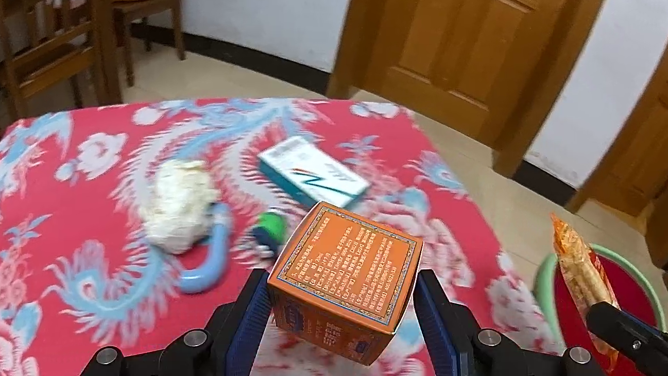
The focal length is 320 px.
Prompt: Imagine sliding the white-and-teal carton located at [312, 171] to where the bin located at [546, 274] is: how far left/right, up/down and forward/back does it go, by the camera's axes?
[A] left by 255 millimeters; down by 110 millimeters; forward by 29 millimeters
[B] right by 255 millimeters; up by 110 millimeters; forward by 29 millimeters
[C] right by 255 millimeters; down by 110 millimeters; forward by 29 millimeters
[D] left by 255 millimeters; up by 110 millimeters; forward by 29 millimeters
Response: C

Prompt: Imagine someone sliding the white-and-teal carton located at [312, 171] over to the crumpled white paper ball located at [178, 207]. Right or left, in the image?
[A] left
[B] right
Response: A

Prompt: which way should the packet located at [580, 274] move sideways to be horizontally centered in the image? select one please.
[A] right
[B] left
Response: B

